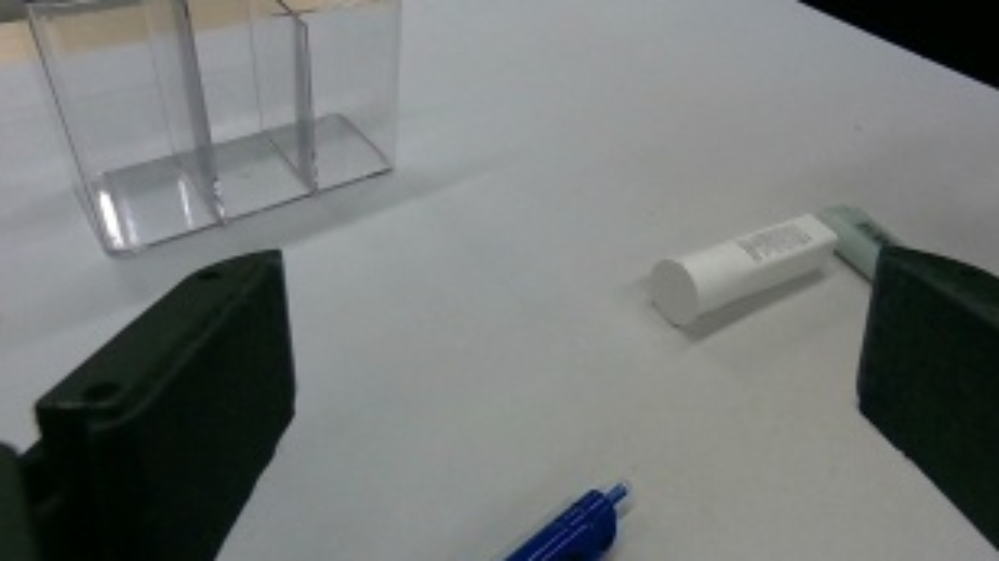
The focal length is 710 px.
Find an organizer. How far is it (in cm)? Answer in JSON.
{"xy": [218, 24], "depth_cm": 24.1}
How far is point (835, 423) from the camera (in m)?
0.252
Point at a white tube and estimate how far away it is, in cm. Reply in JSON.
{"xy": [702, 280], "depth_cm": 26.6}
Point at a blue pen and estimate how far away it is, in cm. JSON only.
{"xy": [572, 543], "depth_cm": 19.5}
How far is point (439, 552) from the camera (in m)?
0.197
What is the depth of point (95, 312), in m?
0.244
